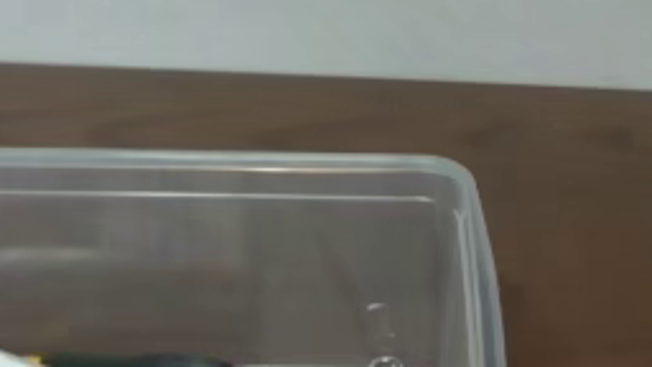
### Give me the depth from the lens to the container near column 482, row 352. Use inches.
8.8

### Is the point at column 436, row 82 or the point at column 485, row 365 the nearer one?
point at column 485, row 365

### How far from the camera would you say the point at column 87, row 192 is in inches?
12.5

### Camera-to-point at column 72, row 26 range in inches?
24.6

